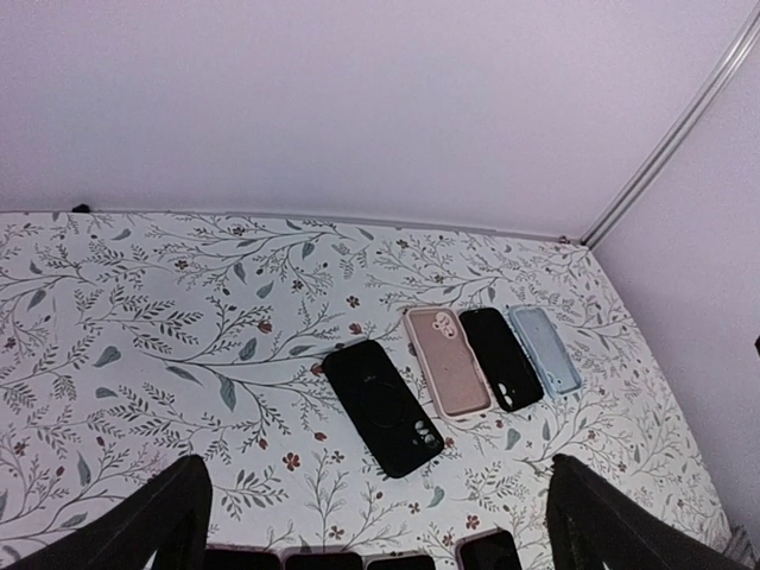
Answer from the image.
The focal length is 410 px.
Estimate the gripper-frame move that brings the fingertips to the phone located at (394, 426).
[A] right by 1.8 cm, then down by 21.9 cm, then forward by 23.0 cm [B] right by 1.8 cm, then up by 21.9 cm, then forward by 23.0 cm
A
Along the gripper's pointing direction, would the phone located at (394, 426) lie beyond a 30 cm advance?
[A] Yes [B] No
B
